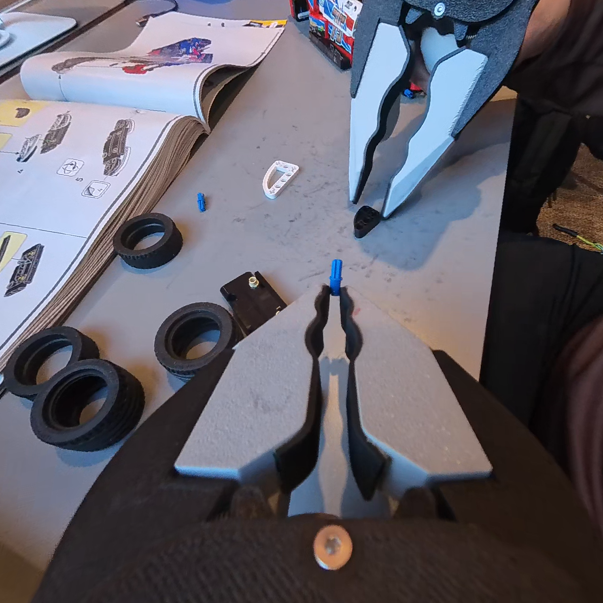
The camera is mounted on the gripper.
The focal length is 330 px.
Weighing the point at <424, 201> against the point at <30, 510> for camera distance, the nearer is the point at <30, 510>.
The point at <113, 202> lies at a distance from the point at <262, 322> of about 0.150 m.
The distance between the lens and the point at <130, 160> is 0.276 m.
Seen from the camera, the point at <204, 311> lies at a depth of 0.189 m.
